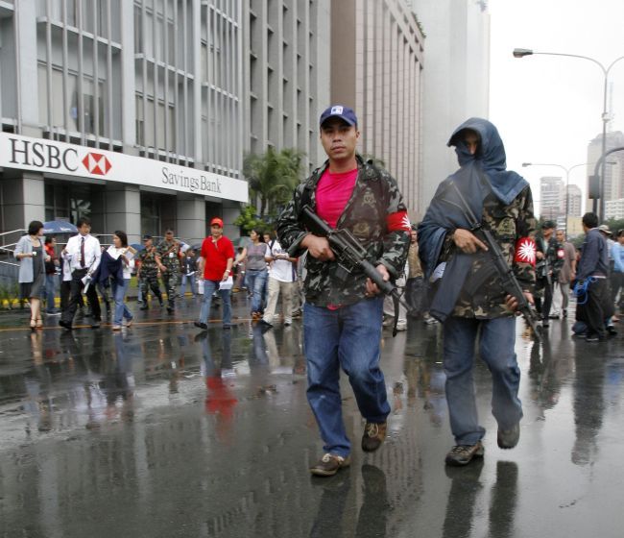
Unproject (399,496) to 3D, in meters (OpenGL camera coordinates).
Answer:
(0.46, -1.20, -3.53)

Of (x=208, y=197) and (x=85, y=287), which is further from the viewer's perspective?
(x=208, y=197)

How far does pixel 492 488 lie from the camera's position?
3623mm

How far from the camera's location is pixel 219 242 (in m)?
11.3

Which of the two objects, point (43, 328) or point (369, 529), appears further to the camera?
point (43, 328)

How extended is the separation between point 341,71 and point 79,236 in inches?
2107

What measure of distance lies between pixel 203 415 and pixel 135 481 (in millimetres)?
1485

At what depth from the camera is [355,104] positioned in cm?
6147

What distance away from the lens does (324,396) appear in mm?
3988

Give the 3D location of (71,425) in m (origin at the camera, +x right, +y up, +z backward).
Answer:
(-1.84, -1.19, -5.11)

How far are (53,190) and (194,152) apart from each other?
8087 millimetres

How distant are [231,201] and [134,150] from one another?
887cm

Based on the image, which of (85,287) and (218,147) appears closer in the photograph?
(85,287)

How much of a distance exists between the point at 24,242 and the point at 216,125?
21682 mm

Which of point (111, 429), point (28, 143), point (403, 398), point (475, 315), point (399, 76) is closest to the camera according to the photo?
point (475, 315)

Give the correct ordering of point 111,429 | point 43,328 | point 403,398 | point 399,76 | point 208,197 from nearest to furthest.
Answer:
point 111,429 → point 403,398 → point 43,328 → point 208,197 → point 399,76

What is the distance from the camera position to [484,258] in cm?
404

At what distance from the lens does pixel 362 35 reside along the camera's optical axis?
6091cm

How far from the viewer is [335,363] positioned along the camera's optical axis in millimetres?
4062

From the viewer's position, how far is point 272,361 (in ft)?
25.8

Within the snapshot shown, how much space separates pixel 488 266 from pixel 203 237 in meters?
28.2

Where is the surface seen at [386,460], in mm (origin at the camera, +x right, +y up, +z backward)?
(457, -1177, -4109)

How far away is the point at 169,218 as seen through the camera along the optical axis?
31.1m
